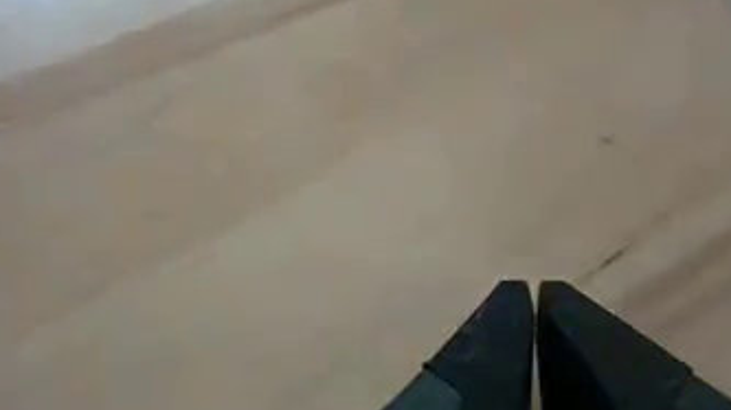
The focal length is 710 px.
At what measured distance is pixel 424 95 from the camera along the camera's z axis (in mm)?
157

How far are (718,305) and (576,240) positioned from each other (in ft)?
0.09

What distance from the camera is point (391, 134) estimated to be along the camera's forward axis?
15.0 cm

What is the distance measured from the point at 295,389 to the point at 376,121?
0.196ft

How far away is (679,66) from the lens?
159 mm

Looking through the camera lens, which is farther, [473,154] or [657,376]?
[473,154]

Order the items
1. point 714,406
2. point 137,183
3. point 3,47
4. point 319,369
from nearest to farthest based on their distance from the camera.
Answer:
point 714,406, point 319,369, point 137,183, point 3,47

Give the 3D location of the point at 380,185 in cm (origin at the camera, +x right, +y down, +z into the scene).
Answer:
(0.3, -0.4, 14.3)

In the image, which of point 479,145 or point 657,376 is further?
point 479,145

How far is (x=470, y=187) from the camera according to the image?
0.14 m

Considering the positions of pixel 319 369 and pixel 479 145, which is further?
pixel 479 145

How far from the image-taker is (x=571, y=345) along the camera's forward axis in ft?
0.25

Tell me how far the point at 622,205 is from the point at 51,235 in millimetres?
109

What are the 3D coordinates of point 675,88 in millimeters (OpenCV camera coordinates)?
(71, -27, 155)

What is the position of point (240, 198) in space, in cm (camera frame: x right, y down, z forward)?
(-2.4, -0.1, 14.1)

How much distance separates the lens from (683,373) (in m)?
0.07

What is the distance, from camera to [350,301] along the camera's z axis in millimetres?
129

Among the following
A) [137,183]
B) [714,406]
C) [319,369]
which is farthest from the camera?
[137,183]

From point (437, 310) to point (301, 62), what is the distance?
0.223ft

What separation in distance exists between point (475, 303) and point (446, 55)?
63 millimetres

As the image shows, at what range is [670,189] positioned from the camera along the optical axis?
0.459ft

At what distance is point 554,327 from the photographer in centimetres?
8.3

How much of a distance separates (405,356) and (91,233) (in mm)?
62
